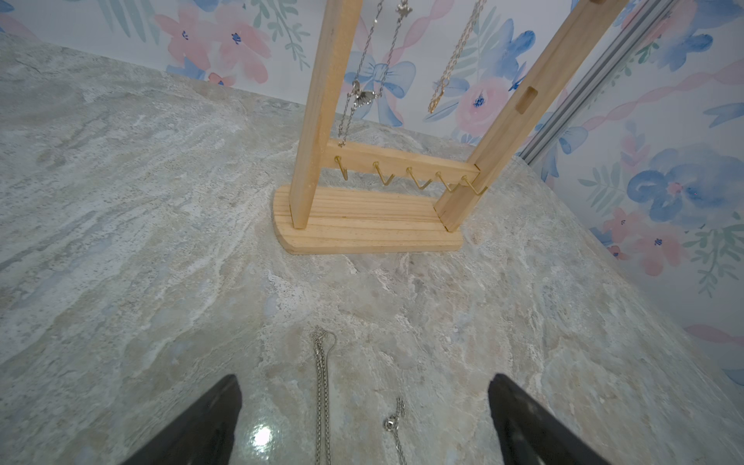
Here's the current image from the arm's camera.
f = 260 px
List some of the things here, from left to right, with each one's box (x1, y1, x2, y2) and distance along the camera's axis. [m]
- wooden jewelry stand: [273, 0, 627, 254]; 0.266 m
- silver chain necklace: [311, 327, 337, 465]; 0.218 m
- silver chain necklace: [383, 397, 407, 465]; 0.197 m

